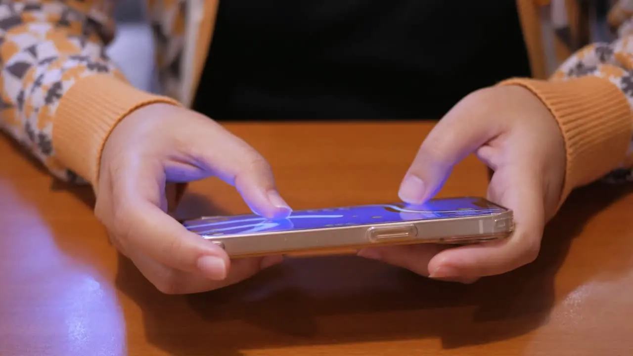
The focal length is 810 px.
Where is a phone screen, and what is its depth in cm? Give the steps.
Position in the image: (343, 218)
Opposite edges: (189, 228), (502, 207)
Size in pixels = sqrt((502 - 189)^2 + (228 - 207)^2) = 314 px
True size: about 15.1 cm
Distance from the camera = focal length * true size / size in pixels = 810 * 15.1 / 314 = 39.0 cm
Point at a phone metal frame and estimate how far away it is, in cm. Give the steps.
Position in the image: (369, 235)
Opposite edges: (204, 238), (513, 225)
Size in pixels = sqrt((513 - 204)^2 + (238 - 225)^2) = 309 px
True size: about 13.7 cm
Distance from the camera = focal length * true size / size in pixels = 810 * 13.7 / 309 = 35.9 cm
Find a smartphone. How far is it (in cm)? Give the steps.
Position in the image: (357, 227)
Opposite edges: (190, 230), (511, 220)
Size in pixels = sqrt((511 - 190)^2 + (230 - 220)^2) = 321 px
True size: about 14.5 cm
Distance from the camera = focal length * true size / size in pixels = 810 * 14.5 / 321 = 36.6 cm
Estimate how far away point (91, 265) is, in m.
0.450
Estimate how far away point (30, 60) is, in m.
0.558
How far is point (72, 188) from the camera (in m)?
0.530
